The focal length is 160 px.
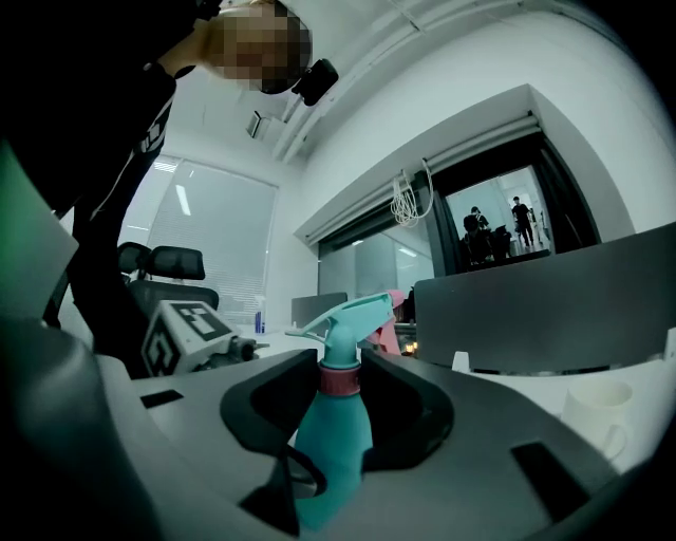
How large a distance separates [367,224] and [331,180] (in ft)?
1.742

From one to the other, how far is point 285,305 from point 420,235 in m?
1.417

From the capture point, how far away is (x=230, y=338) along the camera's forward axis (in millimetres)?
132

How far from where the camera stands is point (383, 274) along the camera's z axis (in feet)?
4.468

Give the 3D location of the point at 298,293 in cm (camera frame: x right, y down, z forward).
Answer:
(-44.5, 21.8, 170.9)

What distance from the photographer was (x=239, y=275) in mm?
1410

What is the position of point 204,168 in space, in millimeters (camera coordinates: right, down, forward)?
(-1431, -1112, 1221)

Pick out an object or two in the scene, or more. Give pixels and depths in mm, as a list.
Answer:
- pink collar (340, 379): 96 mm

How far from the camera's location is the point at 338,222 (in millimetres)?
1382

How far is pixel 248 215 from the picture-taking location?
1.507 meters

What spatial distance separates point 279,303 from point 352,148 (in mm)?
1572

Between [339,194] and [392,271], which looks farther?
[392,271]

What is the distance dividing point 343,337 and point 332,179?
1.406m

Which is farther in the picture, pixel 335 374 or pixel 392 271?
pixel 392 271

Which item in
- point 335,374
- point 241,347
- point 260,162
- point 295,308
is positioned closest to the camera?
point 335,374

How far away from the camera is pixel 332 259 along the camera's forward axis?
1874mm

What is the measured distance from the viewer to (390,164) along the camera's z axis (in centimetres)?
82.6

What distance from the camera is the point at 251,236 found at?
151.3 cm
